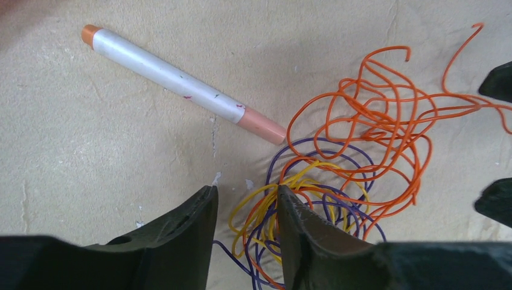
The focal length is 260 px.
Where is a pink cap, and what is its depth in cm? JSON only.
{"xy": [255, 122], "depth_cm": 15.9}
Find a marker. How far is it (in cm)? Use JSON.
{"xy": [109, 45], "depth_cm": 13.3}
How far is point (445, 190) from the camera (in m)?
0.22
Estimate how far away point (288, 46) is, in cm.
16.8
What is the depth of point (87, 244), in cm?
15.0
